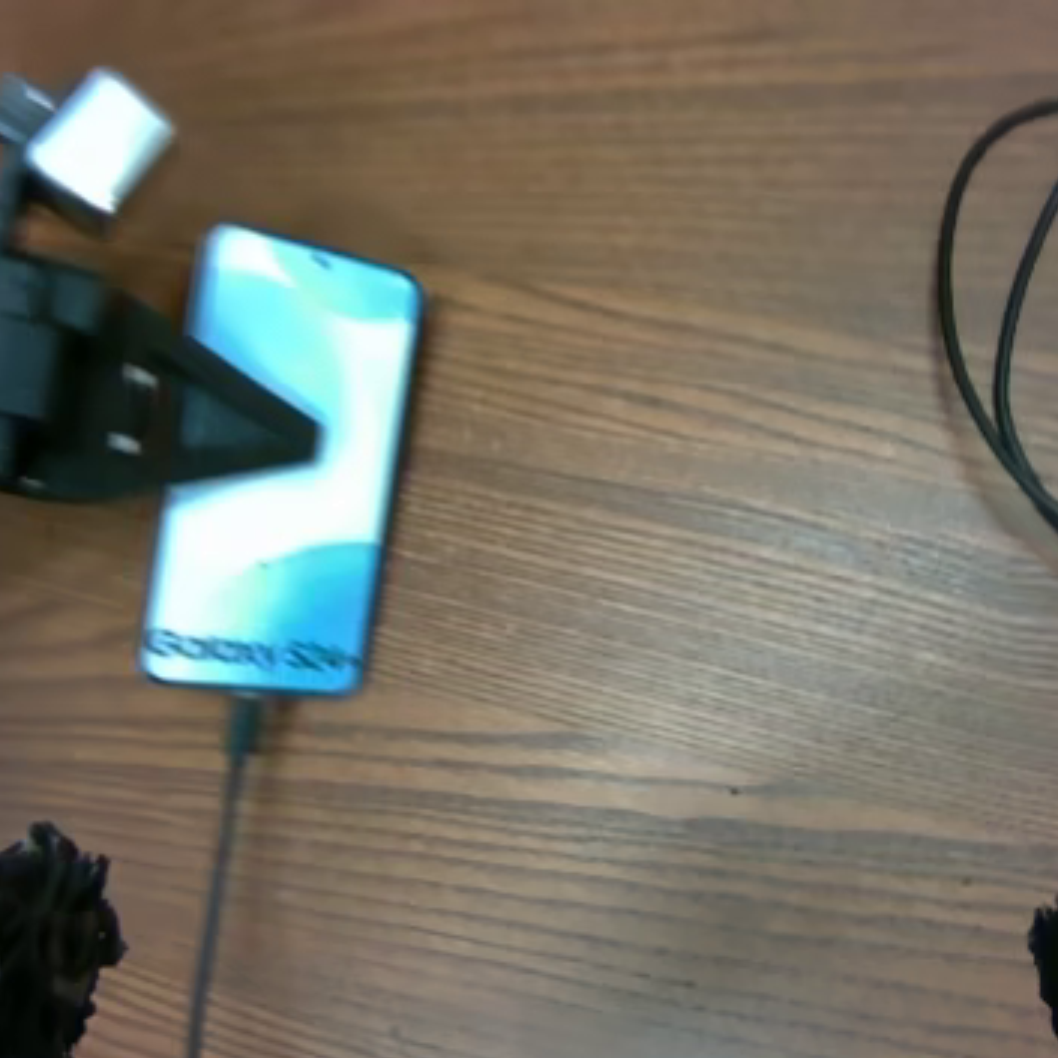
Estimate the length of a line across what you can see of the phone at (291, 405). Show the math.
True size ≈ 15.6 cm
Opposite edges: (251, 688), (315, 246)
Size in pixels = √((315 - 251)² + (688 - 246)²) = 447 px
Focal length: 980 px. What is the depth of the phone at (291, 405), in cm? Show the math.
Depth = focal length · true size / size in pixels = 980 · 15.6 / 447 = 34.2 cm
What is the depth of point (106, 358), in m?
0.290
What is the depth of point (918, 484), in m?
0.337
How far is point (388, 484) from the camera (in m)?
0.357
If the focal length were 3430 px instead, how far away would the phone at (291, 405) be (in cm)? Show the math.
Depth = focal length · true size / size in pixels = 3430 · 15.6 / 447 = 119.7 cm
